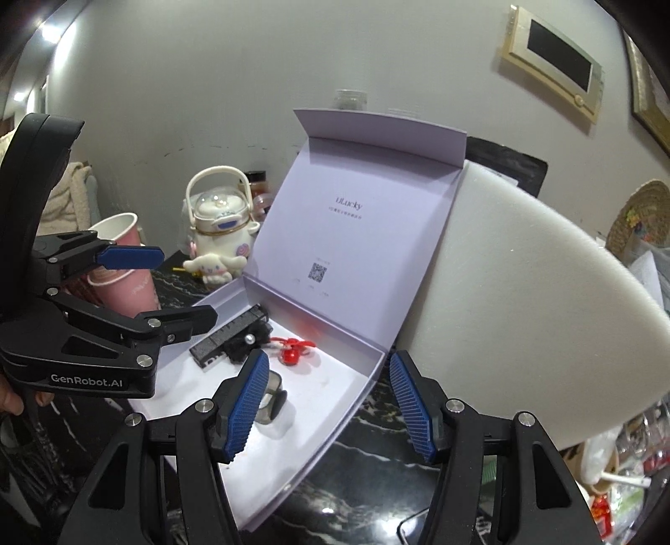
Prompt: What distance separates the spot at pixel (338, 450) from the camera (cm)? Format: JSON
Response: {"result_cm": 22.4}

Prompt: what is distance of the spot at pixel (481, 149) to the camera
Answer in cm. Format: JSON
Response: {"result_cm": 24.1}

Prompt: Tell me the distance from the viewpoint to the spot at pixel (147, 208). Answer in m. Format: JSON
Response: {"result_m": 0.705}

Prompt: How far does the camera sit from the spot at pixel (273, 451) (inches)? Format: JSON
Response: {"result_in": 8.5}

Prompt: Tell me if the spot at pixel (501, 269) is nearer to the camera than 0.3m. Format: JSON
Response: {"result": true}

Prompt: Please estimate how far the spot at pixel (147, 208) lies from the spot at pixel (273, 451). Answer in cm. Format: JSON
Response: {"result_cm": 87.8}

